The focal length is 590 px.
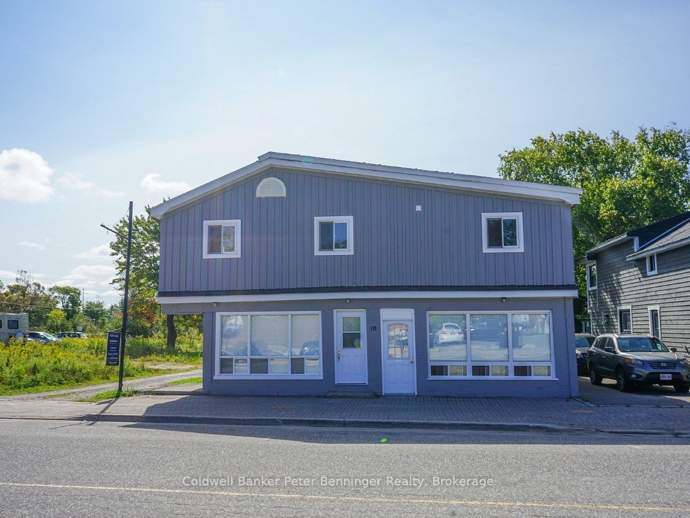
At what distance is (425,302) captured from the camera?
662 inches

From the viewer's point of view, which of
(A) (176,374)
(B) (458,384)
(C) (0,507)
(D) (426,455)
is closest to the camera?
(C) (0,507)

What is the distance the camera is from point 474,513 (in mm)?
6134

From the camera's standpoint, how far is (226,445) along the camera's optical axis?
33.2 ft

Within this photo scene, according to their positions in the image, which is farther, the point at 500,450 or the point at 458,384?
the point at 458,384

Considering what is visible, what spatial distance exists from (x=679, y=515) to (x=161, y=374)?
22.5m

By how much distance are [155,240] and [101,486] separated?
40.9 metres

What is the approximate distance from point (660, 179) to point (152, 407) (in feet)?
121

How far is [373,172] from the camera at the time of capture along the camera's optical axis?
17214 mm

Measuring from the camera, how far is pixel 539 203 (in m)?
16.8

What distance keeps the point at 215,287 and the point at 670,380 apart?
13746 millimetres

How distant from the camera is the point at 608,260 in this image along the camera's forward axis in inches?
1163

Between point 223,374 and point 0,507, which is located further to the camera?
point 223,374

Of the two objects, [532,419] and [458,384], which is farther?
[458,384]

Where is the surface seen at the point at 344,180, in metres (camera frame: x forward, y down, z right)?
(17.55, -2.34, -0.02)

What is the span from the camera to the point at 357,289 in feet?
55.1

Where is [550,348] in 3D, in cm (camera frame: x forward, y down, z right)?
(1646, 249, 575)

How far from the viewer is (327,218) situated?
57.3 ft

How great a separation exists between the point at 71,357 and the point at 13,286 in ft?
211

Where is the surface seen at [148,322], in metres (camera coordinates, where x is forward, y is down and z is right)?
(52.04, 5.68, -17.52)

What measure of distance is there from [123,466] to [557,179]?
139ft

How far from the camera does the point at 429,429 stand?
12.1m

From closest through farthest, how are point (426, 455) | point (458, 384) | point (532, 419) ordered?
1. point (426, 455)
2. point (532, 419)
3. point (458, 384)
